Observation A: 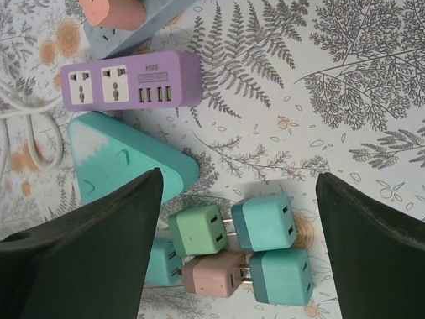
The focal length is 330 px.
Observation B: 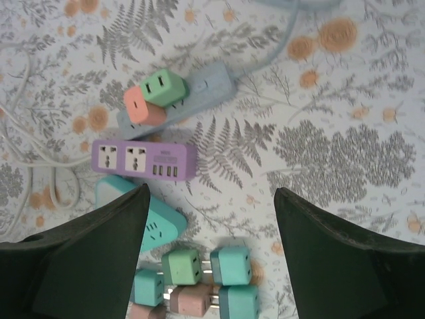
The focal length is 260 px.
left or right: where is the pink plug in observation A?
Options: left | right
left
